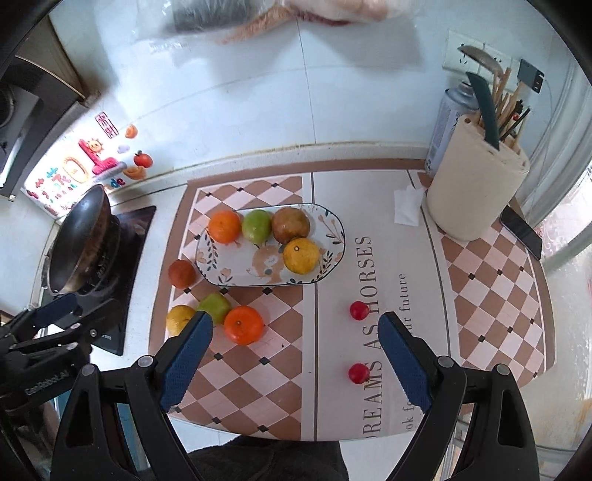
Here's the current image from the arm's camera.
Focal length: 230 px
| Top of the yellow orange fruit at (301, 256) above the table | 2.6 inches |
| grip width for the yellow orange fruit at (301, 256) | 2.2 inches |
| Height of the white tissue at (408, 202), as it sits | 1.4 inches |
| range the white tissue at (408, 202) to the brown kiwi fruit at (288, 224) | 9.3 inches |
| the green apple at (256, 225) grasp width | 2.0 inches |
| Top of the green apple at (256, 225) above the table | 2.3 inches |
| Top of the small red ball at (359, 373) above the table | 0.9 inches |
